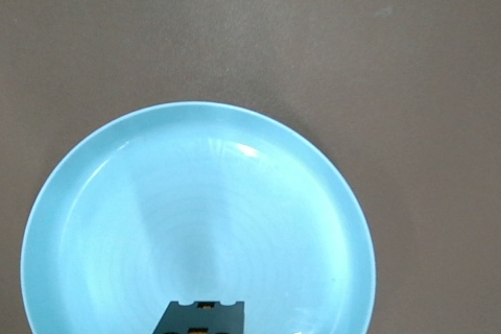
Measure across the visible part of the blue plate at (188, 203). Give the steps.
True size ≈ 18.3 cm
Edge pixels: (23, 246), (373, 252)
Size in pixels = √((373 - 23)² + (252 - 246)²) = 350 px
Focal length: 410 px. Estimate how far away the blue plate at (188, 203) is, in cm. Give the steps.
Distance = focal length × true size / size in pixels = 410 × 18.3 / 350 = 21.4 cm
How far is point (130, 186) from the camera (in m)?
0.220
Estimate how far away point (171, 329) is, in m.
0.130
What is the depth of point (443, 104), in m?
0.216
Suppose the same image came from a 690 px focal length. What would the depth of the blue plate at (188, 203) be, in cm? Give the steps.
Distance = focal length × true size / size in pixels = 690 × 18.3 / 350 = 36.1 cm
